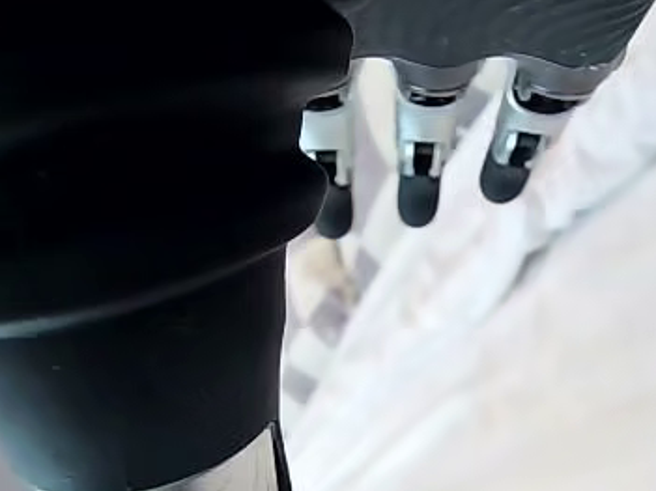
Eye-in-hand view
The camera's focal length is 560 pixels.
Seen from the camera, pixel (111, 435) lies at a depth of 6.0 centimeters.
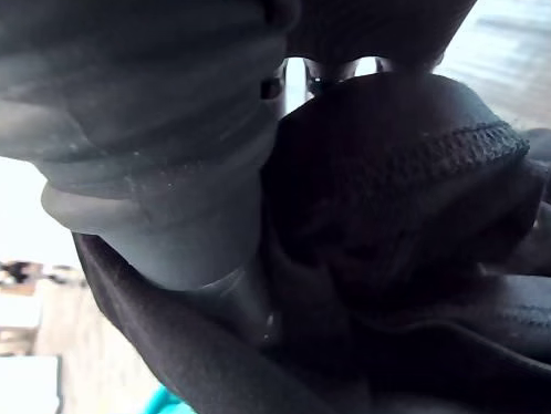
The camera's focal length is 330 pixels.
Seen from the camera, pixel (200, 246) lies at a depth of 6.6 centimeters.
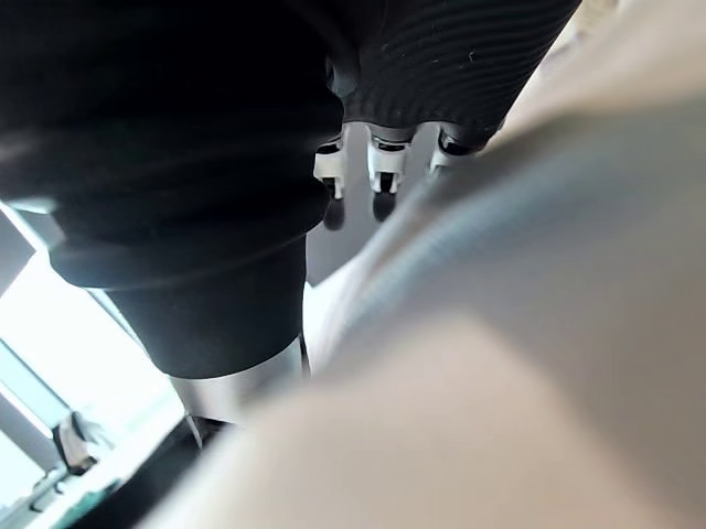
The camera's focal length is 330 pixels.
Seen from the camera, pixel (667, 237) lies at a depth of 6.8 centimeters.
